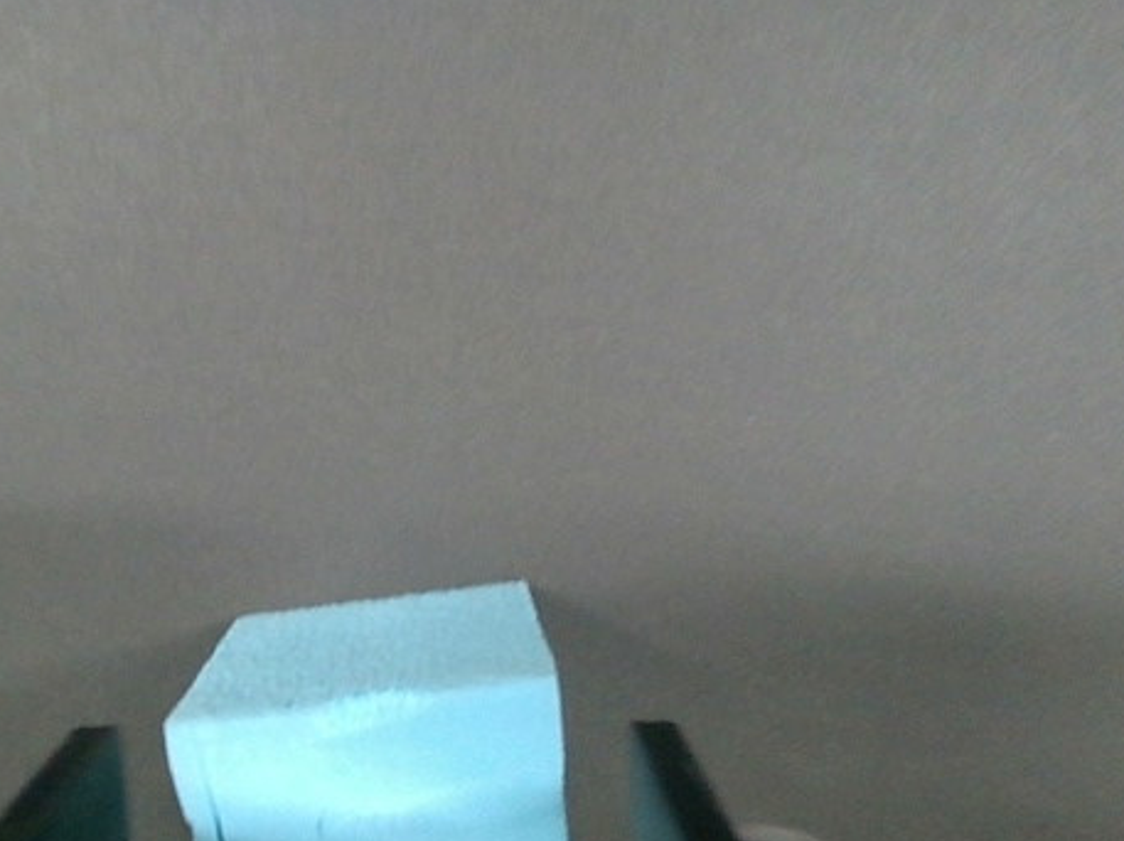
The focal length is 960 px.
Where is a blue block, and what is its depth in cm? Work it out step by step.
Position in the image: (365, 748)
Endpoints: (196, 840), (562, 794)
Size in pixels = √((562 - 196)² + (840 - 794)²) = 369 px
Real size ≈ 5.4 cm
Depth = focal length × real size / size in pixels = 960 × 5.4 / 369 = 14.0 cm
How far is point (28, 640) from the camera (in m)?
0.189
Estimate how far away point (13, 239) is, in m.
0.184
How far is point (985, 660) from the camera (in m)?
0.192
